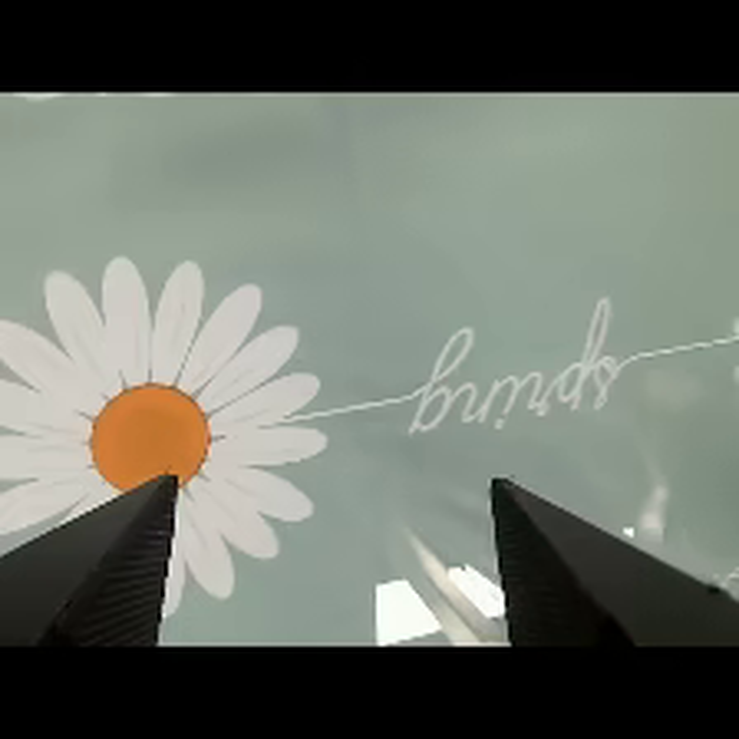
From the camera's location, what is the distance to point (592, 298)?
1.046 ft

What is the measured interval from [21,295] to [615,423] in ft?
0.771

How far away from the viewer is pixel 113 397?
0.252 m

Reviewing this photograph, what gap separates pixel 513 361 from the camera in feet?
1.012

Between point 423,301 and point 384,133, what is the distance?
61 mm

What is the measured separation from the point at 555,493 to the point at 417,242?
12.0 cm

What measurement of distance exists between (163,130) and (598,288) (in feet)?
0.589

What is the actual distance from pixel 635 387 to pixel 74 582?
29.3 centimetres

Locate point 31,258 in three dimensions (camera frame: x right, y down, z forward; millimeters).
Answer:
(-94, -37, 238)

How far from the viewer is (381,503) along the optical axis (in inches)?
11.64

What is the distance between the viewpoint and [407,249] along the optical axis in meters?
0.285

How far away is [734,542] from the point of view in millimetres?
371

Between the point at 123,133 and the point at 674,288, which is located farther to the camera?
the point at 674,288

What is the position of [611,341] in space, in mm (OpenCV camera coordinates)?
(110, -17, 326)

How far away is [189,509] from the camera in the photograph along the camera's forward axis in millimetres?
267

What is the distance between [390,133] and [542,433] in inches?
5.19

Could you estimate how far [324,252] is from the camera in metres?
0.273

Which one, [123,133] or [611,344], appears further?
[611,344]

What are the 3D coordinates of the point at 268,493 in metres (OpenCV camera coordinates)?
(-0.026, 0.039, 0.277)

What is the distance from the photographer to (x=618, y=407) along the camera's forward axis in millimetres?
332
